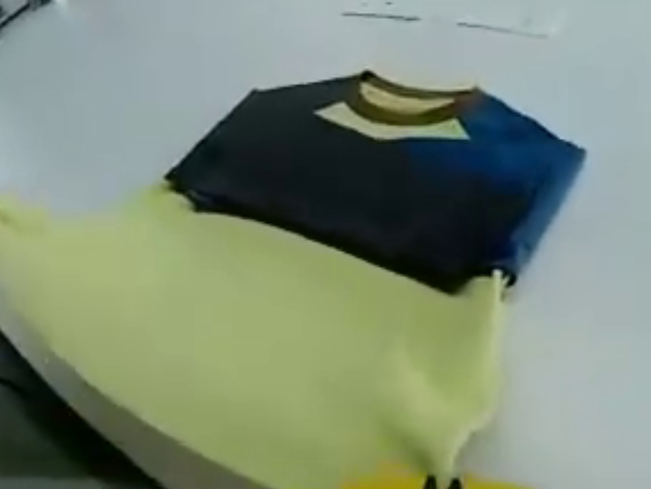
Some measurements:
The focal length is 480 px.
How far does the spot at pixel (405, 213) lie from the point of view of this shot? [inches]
13.1 in.

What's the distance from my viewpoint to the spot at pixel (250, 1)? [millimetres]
755 mm.

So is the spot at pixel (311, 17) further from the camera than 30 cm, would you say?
Yes.

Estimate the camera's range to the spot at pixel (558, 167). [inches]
13.1 in.

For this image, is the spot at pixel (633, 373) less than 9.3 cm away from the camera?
No.

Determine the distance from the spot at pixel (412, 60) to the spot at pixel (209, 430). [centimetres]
42.1 cm.

